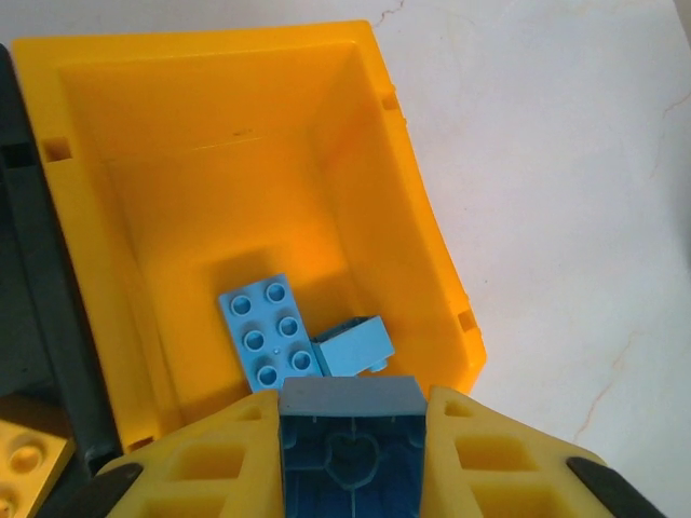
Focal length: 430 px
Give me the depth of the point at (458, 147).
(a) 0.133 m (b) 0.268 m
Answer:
(b) 0.268 m
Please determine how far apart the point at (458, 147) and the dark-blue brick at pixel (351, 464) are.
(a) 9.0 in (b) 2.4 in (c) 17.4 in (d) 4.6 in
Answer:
(a) 9.0 in
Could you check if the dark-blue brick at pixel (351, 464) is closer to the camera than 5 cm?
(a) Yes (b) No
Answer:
(b) No
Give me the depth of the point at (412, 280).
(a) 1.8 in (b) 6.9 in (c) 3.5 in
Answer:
(b) 6.9 in
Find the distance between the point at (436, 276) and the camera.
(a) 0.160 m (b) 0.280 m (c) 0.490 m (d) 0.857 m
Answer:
(a) 0.160 m
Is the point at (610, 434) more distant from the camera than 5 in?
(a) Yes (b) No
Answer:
(a) Yes
